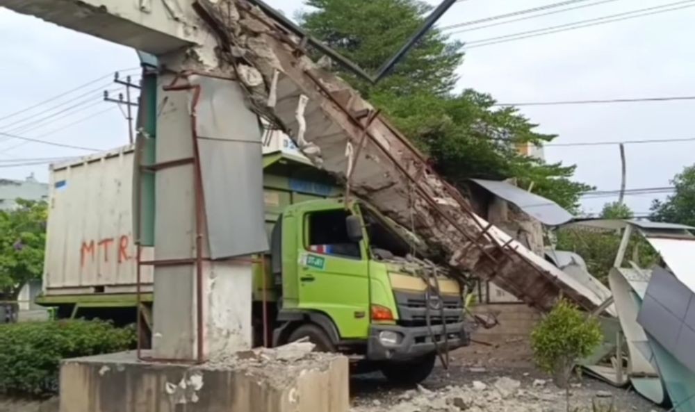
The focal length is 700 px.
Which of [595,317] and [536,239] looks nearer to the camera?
[595,317]

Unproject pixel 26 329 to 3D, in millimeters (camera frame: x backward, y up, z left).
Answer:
(-9969, -1760, 4563)

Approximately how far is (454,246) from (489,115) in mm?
7850

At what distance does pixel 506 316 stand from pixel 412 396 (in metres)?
4.68

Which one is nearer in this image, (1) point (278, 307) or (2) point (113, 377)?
(2) point (113, 377)

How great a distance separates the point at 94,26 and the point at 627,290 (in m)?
6.81

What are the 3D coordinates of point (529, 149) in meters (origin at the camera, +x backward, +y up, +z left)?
(-19.48, 1.58, -5.07)

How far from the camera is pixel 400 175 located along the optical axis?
853cm

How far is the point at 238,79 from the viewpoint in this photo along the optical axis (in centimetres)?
657

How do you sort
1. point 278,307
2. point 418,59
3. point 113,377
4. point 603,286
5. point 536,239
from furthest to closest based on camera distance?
1. point 418,59
2. point 536,239
3. point 603,286
4. point 278,307
5. point 113,377

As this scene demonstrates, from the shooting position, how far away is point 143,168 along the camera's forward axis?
21.7 feet

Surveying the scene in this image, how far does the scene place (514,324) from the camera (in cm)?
1283

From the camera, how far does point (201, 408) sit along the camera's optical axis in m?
5.56

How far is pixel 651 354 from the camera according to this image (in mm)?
8086

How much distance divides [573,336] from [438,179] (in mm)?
2753

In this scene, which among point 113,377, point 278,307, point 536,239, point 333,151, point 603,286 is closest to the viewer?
point 113,377

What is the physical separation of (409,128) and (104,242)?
6.72 m

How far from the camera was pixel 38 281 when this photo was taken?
1131 inches

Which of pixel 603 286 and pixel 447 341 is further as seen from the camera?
pixel 603 286

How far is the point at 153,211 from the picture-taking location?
6.55 m

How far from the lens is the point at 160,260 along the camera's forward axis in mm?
6191

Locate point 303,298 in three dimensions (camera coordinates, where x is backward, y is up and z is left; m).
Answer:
(-8.84, -1.17, 0.56)

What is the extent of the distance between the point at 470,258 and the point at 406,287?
1183 millimetres
